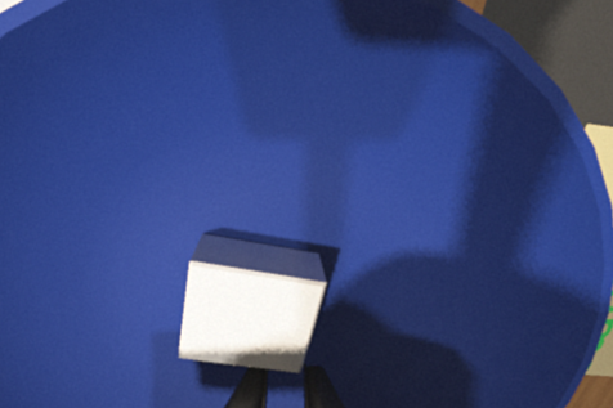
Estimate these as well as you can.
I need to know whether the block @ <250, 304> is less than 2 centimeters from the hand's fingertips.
no

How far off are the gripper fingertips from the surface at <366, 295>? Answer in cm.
4.2 centimeters

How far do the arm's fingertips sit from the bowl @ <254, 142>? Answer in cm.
8.4 centimeters

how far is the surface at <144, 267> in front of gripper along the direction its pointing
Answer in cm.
1.1 centimeters

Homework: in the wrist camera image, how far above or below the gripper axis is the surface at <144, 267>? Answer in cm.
3.9 centimeters up

